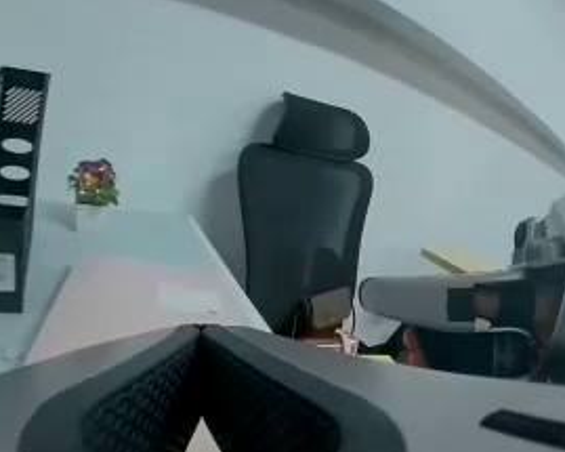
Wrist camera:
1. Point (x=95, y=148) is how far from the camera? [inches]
About 27.3 inches.
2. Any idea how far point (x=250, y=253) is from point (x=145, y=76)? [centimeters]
About 54.8 centimeters.
